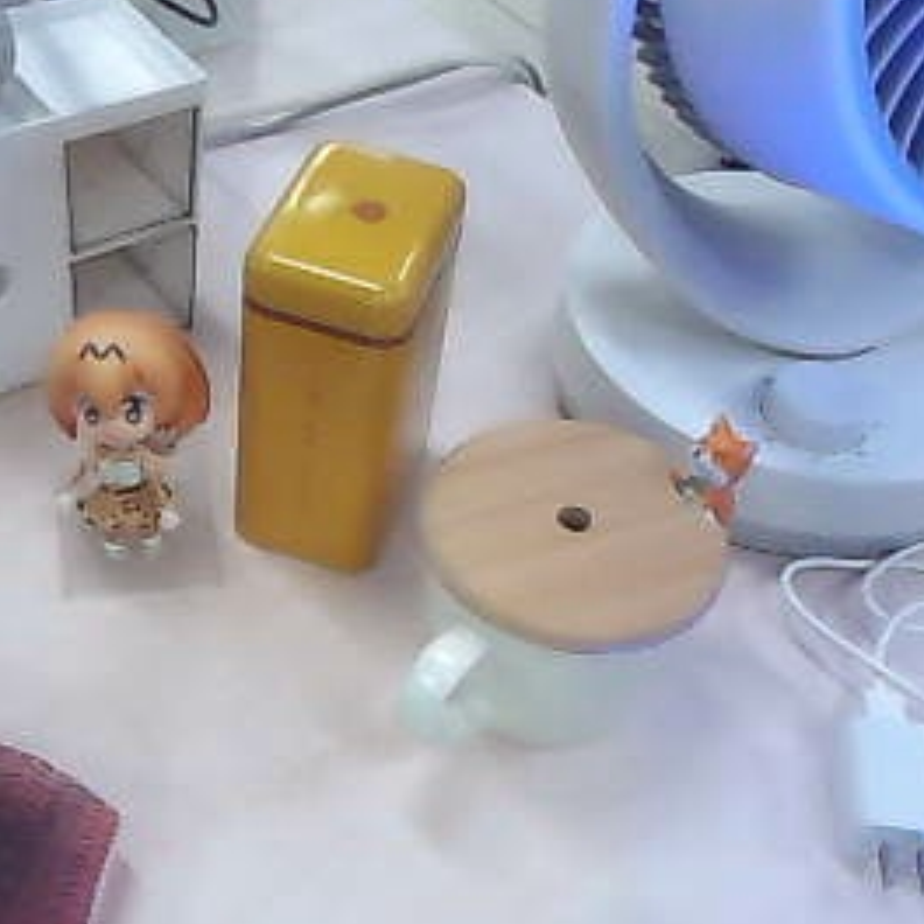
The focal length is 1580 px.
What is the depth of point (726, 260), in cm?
62.4
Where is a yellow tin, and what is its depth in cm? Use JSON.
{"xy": [348, 267], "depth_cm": 52.6}
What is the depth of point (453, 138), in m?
0.83
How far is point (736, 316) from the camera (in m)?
0.63
